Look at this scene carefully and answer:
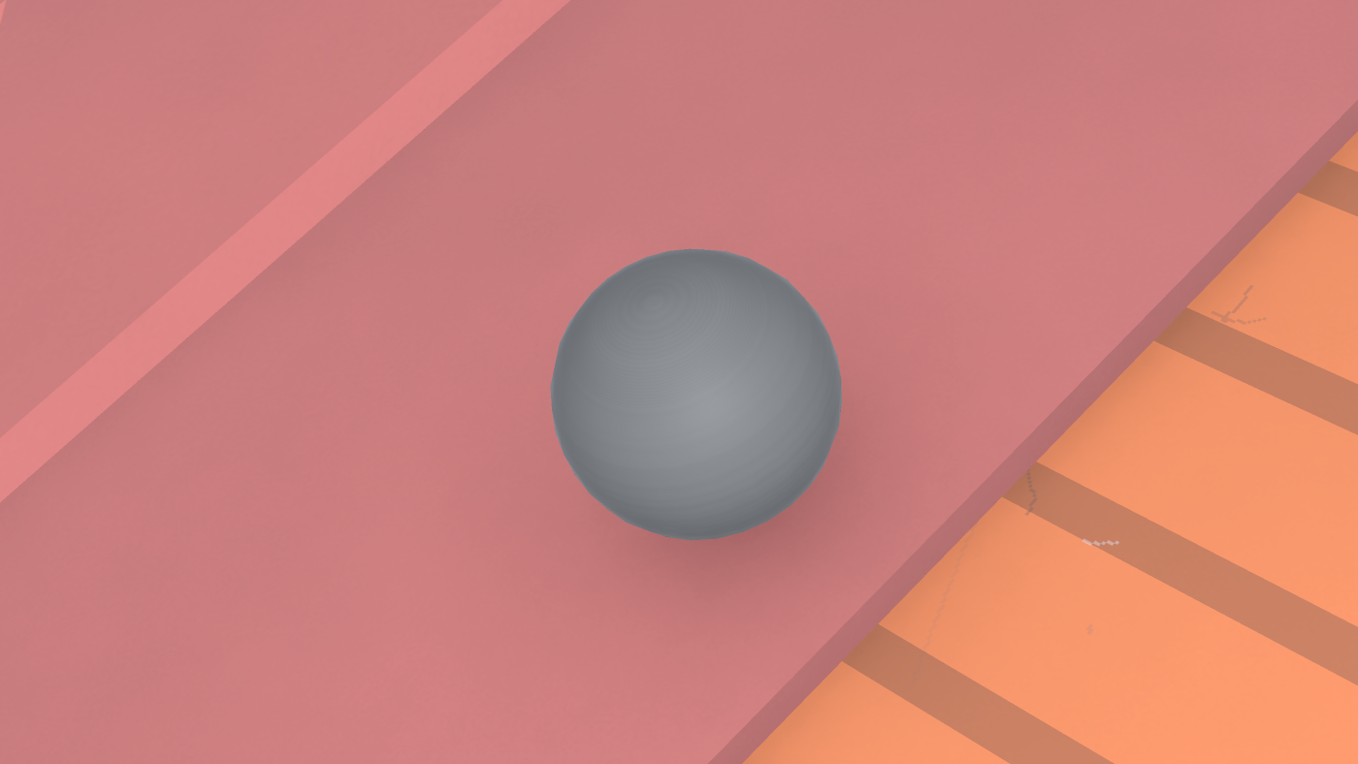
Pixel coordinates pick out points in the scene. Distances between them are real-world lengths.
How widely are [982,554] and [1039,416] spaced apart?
0.023m

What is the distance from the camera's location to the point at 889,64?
451mm

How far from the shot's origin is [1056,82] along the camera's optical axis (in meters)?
0.436

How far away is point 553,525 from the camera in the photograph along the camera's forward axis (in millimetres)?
407

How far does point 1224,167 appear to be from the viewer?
41.3 cm

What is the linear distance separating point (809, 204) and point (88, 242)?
0.183 meters

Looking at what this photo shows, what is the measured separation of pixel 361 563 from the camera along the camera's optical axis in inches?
16.31

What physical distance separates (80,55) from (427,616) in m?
0.135

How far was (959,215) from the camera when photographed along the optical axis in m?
0.423

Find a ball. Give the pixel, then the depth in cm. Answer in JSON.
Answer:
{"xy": [695, 394], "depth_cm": 36.4}

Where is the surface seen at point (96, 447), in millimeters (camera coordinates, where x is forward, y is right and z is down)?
(450, -102, 12)

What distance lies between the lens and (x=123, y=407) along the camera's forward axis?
45.4cm

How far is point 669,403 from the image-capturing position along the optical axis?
14.34 inches

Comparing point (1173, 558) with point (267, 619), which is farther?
point (267, 619)

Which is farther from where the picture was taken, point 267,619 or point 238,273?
point 267,619

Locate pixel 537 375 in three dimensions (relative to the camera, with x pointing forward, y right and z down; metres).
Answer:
(0.429, -0.024, -0.001)

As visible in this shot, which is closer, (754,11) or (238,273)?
(238,273)

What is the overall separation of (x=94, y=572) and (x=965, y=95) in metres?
0.169
